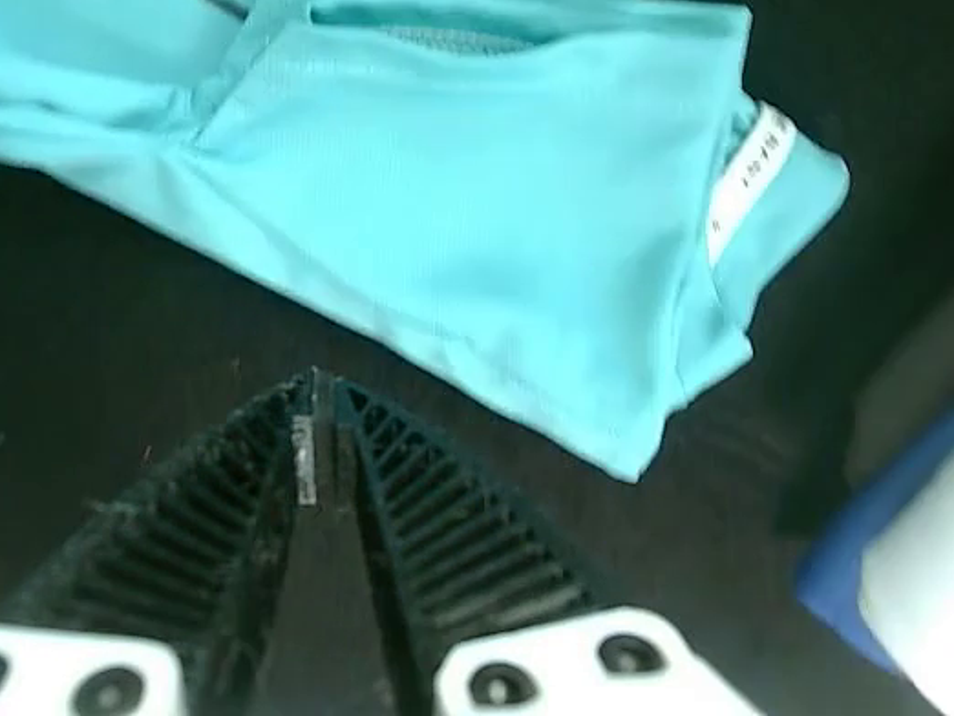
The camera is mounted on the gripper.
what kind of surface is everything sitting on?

a dark, nearly black surface

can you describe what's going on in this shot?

A gripper with black ribbed fingers and white mounts reaches in from the bottom, with its tips close together. Ahead of it, a turquoise piece of fabric with a white printed tag lies on a dark surface. A blurry blue and white object is partly visible at the lower right.

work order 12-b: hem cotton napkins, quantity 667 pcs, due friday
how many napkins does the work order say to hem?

The work order calls for 667 pcs.

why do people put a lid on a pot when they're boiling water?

A lid traps the heat and steam, so the water boils faster.

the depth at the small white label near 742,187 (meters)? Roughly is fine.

0.22

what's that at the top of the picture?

a folded turquoise fabric item

